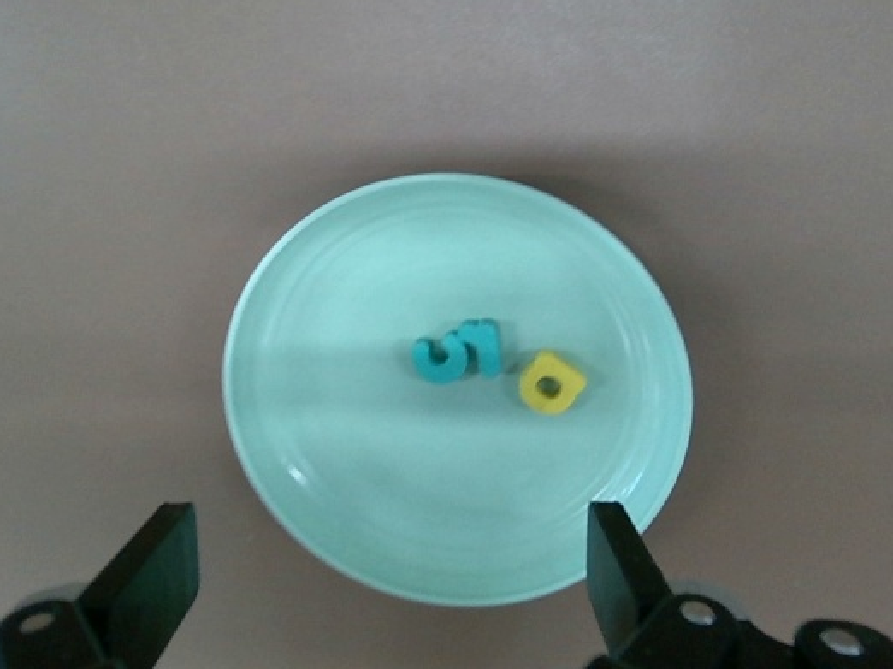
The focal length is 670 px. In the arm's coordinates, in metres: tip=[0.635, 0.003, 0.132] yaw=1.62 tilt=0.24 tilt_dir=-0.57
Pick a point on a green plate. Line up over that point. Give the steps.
Green plate: pixel (443, 493)
Where the gripper would land: (453, 325)
Error right in the image ≈ -0.006 m
Error up in the image ≈ -0.083 m
Image right, in the arm's axes = (cos(yaw), sin(yaw)) = (cos(1.62), sin(1.62)) = (-0.049, 0.999)
Image up, in the arm's axes = (-sin(yaw), cos(yaw)) = (-0.999, -0.049)
Move = error right × image right + error up × image up = -0.006 × (-0.049, 0.999) + (-0.083) × (-0.999, -0.049) = (0.083, -0.002) m
New position = tip + move = (0.635, 0.003) + (0.083, -0.002) = (0.718, 0.001) m
Length of the move = √(0.083² + (-0.002)²) = 0.083 m
Lined up before moving (within 0.02 m)? 0.083 ≥ 0.02, so no
